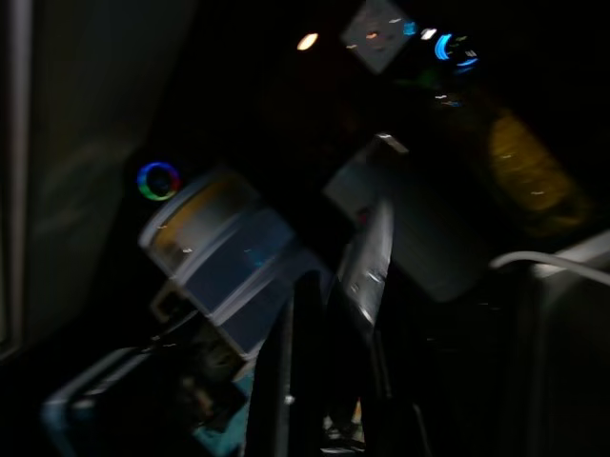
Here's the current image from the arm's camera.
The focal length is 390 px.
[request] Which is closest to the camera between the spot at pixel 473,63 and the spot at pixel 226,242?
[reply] The spot at pixel 473,63.
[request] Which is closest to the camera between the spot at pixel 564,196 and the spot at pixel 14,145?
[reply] The spot at pixel 564,196.
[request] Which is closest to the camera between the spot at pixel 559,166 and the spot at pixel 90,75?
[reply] The spot at pixel 559,166.
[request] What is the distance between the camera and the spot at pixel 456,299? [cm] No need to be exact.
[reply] Approx. 51cm.
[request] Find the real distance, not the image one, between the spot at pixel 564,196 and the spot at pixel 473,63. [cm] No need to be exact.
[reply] Approx. 20cm.
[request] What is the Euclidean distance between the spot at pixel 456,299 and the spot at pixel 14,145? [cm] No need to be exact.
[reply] Approx. 64cm.
